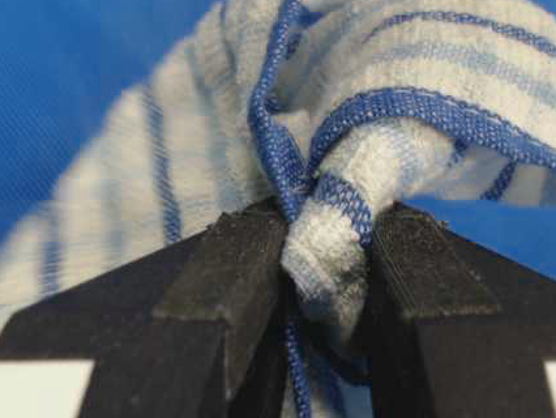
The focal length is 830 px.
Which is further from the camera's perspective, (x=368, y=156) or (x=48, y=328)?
(x=368, y=156)

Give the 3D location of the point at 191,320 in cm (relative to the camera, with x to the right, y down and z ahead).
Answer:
(-1.0, 1.2, 9.4)

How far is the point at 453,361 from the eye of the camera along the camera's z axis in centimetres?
8.7

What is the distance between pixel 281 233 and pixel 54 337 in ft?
0.131

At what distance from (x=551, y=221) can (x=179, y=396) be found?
139 mm

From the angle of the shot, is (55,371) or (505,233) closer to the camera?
(55,371)

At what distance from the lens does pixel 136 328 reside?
9.3cm

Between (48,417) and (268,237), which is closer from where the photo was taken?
(48,417)

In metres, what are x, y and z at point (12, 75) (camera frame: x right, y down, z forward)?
(-0.065, -0.033, 0.205)

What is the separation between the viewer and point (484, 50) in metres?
0.122

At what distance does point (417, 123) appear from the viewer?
11.9 cm

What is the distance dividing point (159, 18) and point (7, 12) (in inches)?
1.47

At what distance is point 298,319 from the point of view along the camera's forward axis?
125mm

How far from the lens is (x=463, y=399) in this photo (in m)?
0.084

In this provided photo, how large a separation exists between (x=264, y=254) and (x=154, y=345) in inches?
1.07

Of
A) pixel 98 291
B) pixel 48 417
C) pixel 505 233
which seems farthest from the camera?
pixel 505 233

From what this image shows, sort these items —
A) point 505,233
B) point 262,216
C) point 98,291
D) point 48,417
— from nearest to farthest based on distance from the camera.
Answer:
point 48,417 → point 98,291 → point 262,216 → point 505,233

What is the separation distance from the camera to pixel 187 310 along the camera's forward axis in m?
0.096

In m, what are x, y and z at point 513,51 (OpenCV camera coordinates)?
(0.036, -0.024, 0.123)

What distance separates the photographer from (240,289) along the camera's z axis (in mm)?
103

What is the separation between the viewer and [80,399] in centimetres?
7.9

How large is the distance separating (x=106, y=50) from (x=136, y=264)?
107mm

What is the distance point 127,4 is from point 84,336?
13.4 cm
